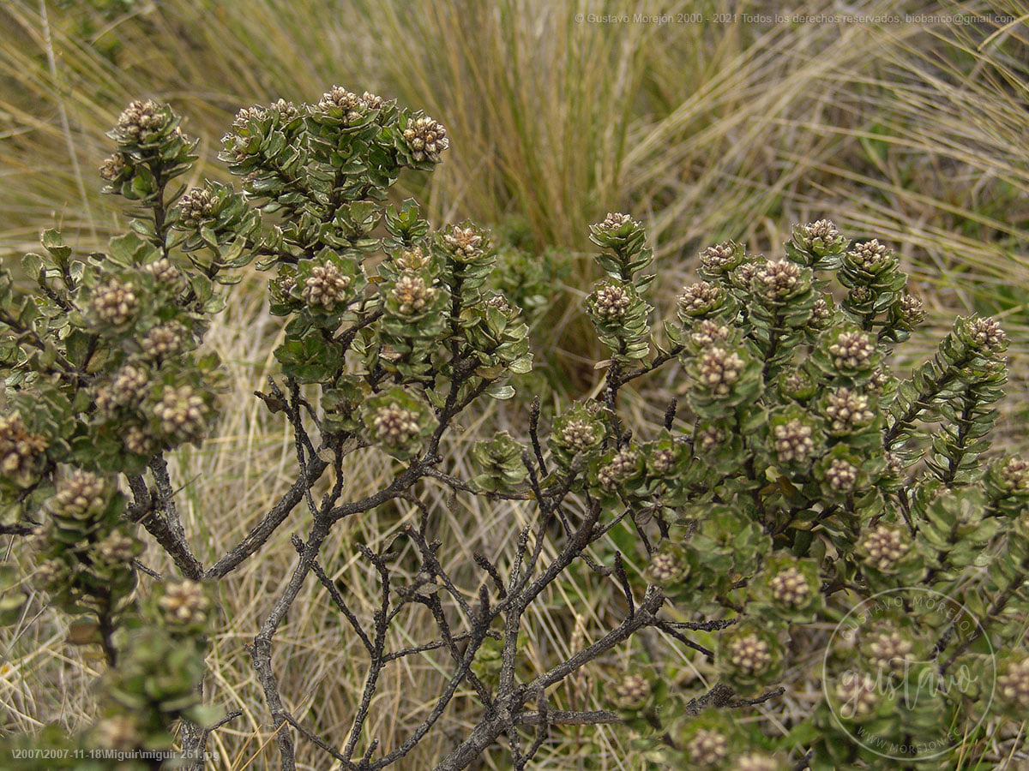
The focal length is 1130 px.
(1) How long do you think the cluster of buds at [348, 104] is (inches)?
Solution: 0.8
